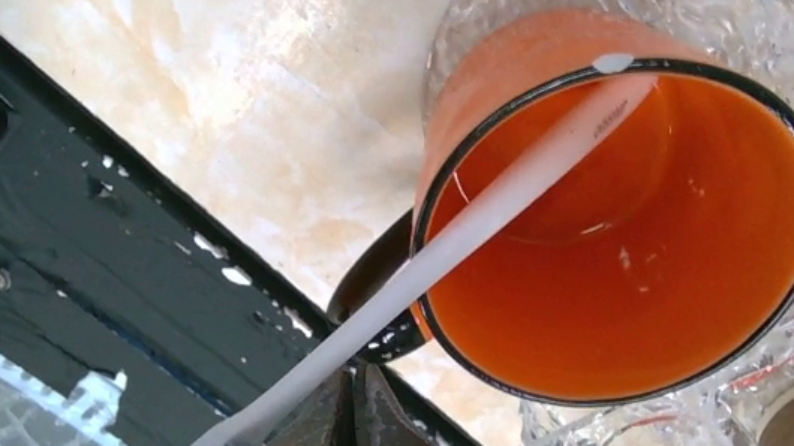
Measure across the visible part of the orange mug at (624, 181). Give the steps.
Actual size: about 8.8 cm
Opposite edges: (514, 392), (694, 50)
Size in the image = sqrt((694 - 514)^2 + (392 - 50)^2) = 386 px
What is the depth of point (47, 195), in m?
0.247
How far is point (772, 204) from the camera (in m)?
0.145
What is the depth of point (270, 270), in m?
0.262
